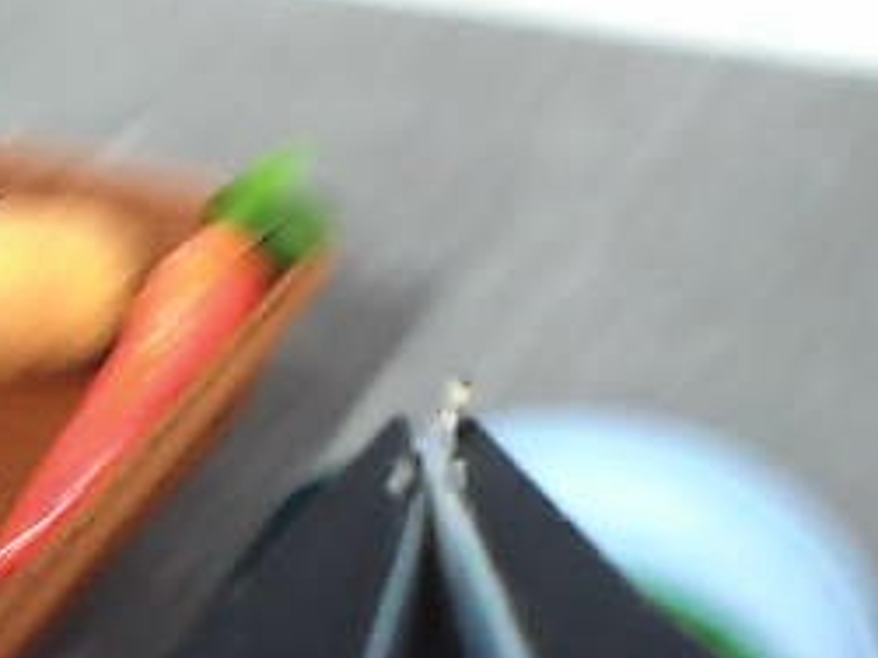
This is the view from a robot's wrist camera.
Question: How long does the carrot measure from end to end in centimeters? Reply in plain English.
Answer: Looks like 15.4 centimetres.

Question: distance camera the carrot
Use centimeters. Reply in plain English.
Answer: The depth is 56.3 centimetres.

